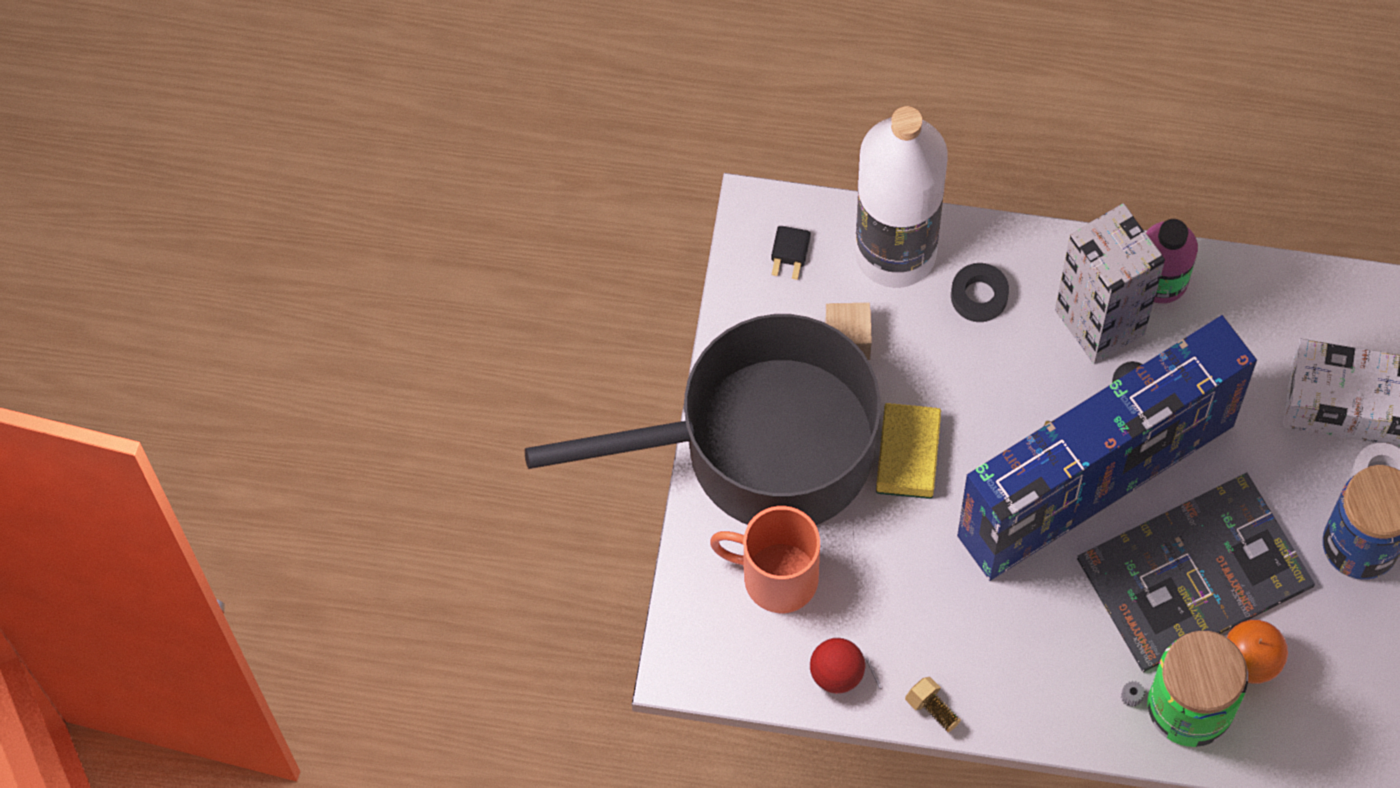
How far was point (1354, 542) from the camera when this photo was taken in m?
3.332

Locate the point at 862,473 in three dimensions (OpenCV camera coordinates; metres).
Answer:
(0.167, 0.082, 3.415)

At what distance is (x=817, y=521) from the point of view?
11.297ft

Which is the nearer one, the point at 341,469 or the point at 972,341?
the point at 972,341

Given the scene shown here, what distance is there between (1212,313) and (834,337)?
0.421 meters

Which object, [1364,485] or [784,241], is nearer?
[1364,485]

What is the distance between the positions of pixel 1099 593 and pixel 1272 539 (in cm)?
18.9

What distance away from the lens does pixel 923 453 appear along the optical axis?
344.9 cm

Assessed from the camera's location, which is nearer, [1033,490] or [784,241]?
[1033,490]

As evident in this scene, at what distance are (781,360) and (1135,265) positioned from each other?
404 mm

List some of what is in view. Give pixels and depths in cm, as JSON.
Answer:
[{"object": "pot", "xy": [765, 420], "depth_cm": 349.4}]

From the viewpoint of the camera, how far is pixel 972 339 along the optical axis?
138.91 inches

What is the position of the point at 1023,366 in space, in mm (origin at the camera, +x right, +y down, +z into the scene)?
(342, -29, 3516)

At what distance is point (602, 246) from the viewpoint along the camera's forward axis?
4507mm

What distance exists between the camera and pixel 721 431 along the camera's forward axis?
11.452 feet

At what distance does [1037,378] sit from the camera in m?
3.510

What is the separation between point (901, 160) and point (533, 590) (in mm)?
1202

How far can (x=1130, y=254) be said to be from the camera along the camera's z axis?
334.8cm
